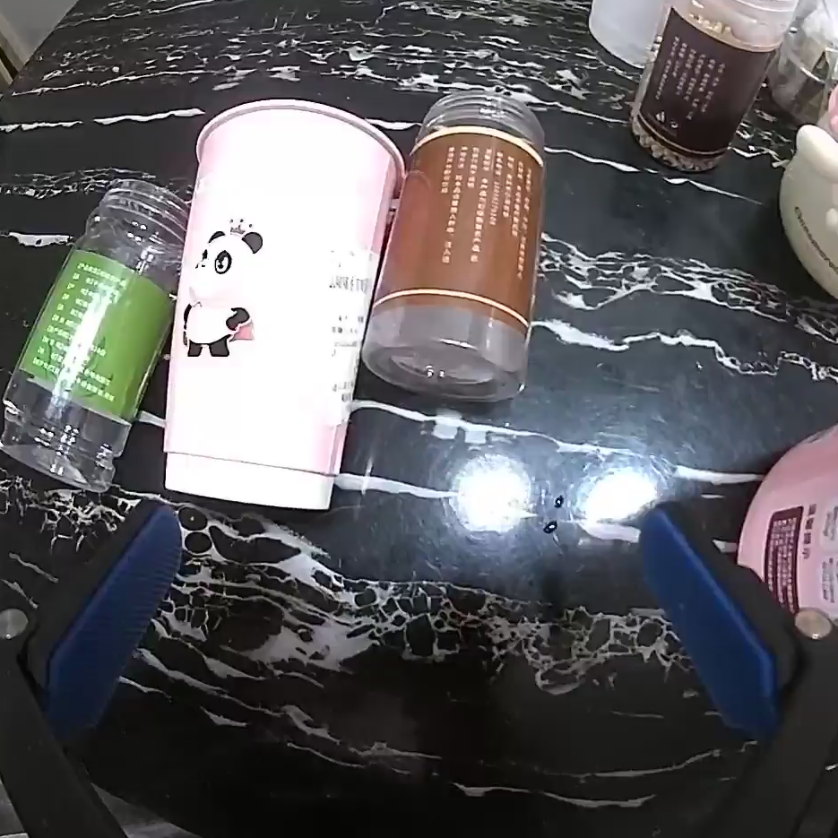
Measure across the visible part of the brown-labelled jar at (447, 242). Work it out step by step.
Physical size ≈ 5.5 cm
Edges: (390, 235), (538, 253)
Size in the image = √((538 − 390)² + (253 − 235)²) = 149 px
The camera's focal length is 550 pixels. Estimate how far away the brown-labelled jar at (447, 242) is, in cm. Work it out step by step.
Distance = focal length × physical size ÷ size in the image = 550 × 5.5 ÷ 149 = 20.3 cm
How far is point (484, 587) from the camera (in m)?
0.199
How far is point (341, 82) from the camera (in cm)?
30.7
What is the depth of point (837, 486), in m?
0.128
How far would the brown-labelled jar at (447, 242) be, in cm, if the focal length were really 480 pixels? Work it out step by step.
Distance = focal length × physical size ÷ size in the image = 480 × 5.5 ÷ 149 = 17.7 cm
